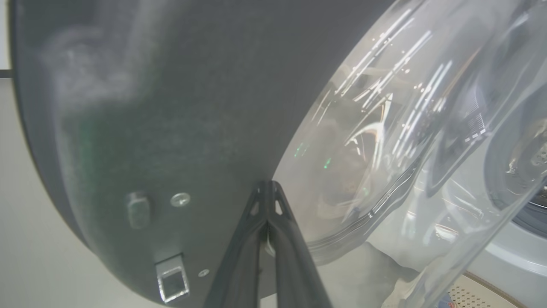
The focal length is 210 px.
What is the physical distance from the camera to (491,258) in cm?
41.2

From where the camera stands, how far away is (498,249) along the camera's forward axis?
1.297 feet

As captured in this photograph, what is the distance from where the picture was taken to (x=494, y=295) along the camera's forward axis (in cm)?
42.9

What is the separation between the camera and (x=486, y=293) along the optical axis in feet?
1.438
